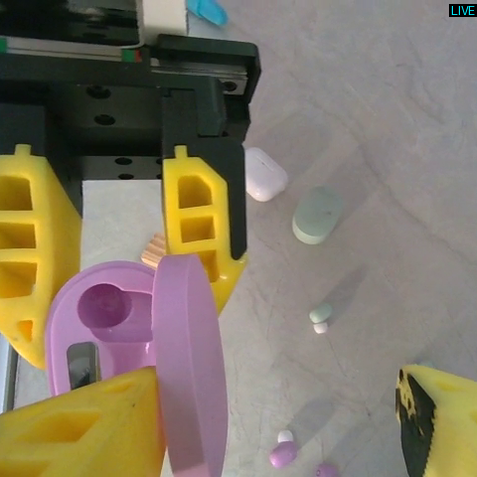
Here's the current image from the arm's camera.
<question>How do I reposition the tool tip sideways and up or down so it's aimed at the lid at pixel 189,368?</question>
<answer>left by 0.8 inches; up by 0.5 inches</answer>
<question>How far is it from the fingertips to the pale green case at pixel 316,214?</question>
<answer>roughly 11.5 inches</answer>
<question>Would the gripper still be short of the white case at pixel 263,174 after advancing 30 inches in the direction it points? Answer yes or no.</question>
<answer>no</answer>
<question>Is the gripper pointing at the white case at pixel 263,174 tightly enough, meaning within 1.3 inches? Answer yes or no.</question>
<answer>no</answer>
